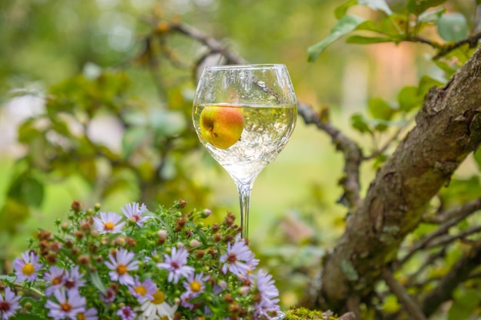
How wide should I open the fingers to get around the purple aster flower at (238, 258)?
Around 3.4 cm
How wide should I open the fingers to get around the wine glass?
Around 10.0 cm
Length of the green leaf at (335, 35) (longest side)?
Around 7.3 cm
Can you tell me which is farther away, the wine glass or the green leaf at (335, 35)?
The green leaf
